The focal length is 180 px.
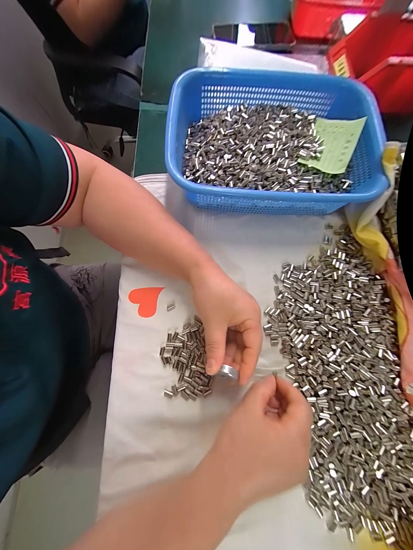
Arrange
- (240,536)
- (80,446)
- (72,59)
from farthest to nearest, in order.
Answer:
1. (72,59)
2. (80,446)
3. (240,536)

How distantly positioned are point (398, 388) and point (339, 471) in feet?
0.391

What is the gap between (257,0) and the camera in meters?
0.450

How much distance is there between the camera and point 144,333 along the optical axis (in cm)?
24.6

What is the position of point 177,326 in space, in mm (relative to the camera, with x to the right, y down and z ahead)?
(-39, 70, 250)

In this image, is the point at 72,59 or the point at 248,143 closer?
the point at 248,143

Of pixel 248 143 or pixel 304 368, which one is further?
pixel 248 143

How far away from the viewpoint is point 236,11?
1.621 feet

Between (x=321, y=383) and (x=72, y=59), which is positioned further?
(x=72, y=59)

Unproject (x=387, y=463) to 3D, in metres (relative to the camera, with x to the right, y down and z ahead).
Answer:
(0.206, 0.215, 0.210)

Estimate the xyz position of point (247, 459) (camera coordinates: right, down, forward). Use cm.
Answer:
(3.4, 15.3, 15.2)

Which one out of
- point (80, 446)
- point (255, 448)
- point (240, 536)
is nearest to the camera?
point (255, 448)

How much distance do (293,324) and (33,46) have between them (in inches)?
42.96

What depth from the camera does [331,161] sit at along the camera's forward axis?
0.266 metres

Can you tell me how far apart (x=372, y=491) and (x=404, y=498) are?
3.7 cm

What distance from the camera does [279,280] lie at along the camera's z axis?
10.54 inches

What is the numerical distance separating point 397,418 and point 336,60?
56.2 centimetres

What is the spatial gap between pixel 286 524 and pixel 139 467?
0.175 metres

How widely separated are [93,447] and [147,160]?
59.4cm

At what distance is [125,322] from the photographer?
0.820 ft

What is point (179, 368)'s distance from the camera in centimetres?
23.7

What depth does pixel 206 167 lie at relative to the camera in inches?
10.64

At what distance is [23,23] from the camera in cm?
53.7
